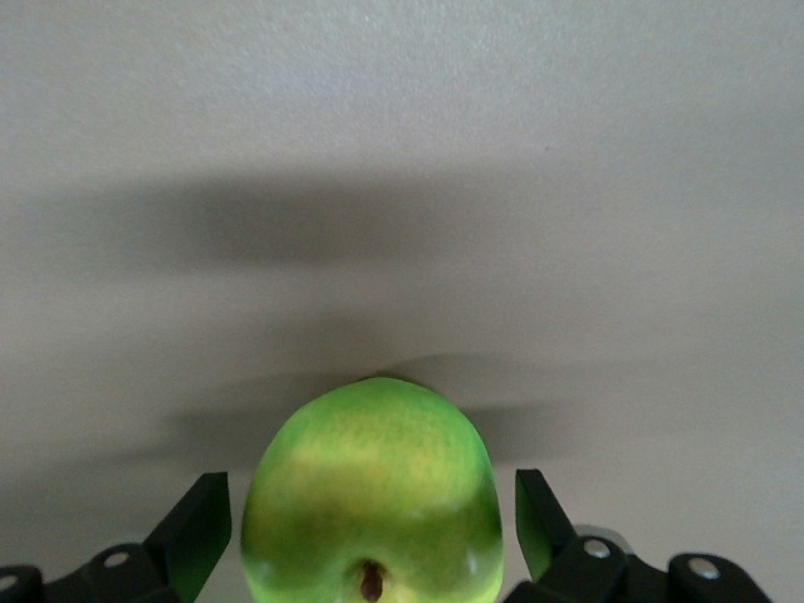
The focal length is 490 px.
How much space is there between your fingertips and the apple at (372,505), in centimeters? Looks like 3.6 cm.
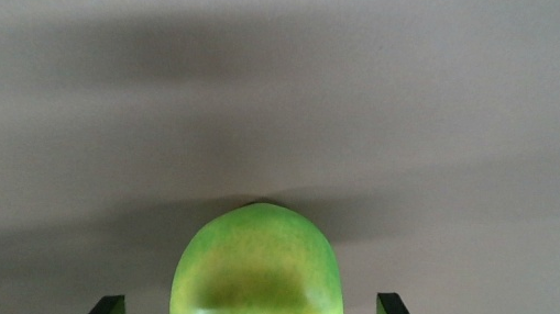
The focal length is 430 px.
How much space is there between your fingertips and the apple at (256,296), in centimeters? Looks like 1.0 cm.
